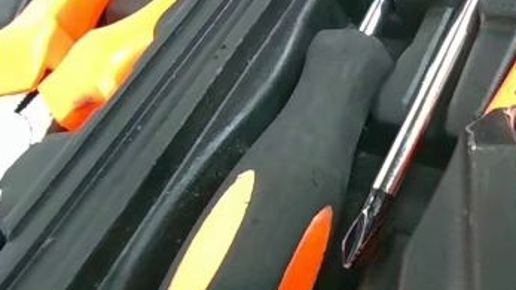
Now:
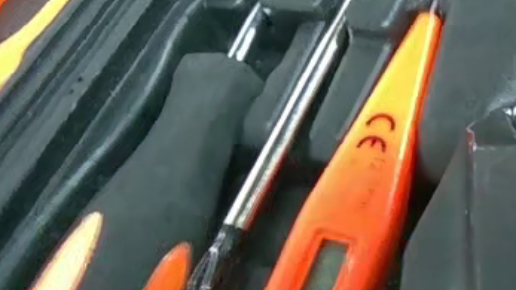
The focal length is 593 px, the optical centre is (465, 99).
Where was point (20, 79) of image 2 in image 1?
[163, 44]
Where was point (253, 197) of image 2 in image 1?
[398, 164]
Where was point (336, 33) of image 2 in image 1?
[468, 17]
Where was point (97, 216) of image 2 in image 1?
[250, 173]
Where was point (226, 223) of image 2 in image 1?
[375, 187]
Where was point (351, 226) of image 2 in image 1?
hidden
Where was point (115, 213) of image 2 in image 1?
[266, 171]
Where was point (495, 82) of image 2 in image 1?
out of view
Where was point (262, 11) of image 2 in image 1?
out of view
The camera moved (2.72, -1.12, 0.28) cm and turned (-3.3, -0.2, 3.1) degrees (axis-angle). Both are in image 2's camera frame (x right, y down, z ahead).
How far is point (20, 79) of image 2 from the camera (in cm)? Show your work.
Same point in image 1: (163, 44)
Lens distortion: too large to triangulate
Depth by eye ≈ 11.8 cm
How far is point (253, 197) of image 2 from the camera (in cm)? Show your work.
Same point in image 1: (398, 164)
Lens distortion: small
Without the rotation = (398, 164) rotated by (3.3, 0.2, -3.1) degrees = (403, 133)
Parallax in x = 403 - 253 = 150 px
Pixels from centre = 403 - 465 = -62 px
Depth = (focal length × move right - pixels from centre × move ahead) / parallax = (593 × 2.72 - (-62) × 0.28) / 150 = (1612.96 - (-17.36)) / 150 = 1630.32 / 150 = 10.9 cm
